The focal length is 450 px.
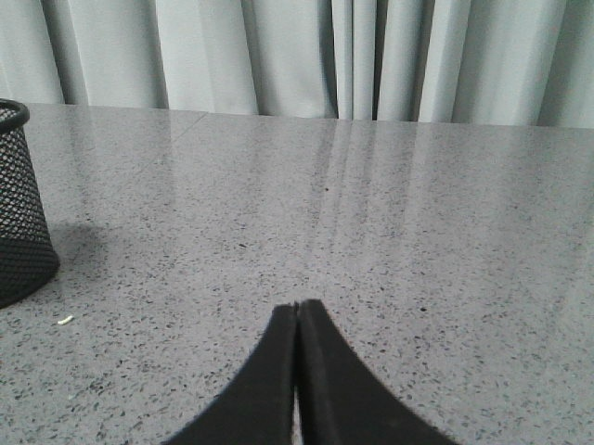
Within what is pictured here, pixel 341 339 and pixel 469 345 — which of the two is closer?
pixel 341 339

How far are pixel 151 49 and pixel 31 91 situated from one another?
7.41 inches

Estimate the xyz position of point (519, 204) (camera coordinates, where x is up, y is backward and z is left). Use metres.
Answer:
(0.007, -0.385, -0.184)

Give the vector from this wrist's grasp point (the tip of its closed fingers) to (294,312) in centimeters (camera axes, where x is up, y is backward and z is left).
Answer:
(0.9, 1.2, 0.2)

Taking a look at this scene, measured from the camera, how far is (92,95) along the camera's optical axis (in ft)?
2.165

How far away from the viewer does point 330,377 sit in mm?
78

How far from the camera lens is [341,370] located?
0.263 ft

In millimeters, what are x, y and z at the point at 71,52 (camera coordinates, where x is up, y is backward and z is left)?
(230, -656, 328)

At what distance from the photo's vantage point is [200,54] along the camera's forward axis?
61.8 cm

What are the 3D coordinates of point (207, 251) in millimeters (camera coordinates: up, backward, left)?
(-26, -304, 62)

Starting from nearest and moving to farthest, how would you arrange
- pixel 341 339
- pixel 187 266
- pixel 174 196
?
pixel 341 339 → pixel 187 266 → pixel 174 196

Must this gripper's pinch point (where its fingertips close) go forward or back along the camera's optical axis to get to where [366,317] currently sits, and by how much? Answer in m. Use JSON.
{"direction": "forward", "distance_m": 0.129}

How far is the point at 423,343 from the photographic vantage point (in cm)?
23.0

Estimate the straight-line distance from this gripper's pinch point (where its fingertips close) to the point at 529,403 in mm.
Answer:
136

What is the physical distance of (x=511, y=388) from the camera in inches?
8.06

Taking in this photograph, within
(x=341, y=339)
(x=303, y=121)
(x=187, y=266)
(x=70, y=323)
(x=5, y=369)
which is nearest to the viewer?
(x=341, y=339)

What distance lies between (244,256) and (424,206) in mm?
165

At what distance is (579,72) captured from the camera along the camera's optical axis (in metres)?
0.612

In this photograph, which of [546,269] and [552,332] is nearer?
[552,332]

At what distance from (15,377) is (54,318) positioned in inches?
1.61

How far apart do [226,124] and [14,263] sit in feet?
1.226

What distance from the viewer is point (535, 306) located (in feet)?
0.849

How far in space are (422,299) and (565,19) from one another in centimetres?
51.6

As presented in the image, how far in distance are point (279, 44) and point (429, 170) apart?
313mm

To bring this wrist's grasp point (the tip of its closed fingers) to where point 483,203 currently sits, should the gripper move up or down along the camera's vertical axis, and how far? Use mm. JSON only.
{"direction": "up", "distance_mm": 40}

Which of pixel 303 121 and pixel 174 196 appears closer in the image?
pixel 174 196

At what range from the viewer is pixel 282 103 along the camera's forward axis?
2.239 ft
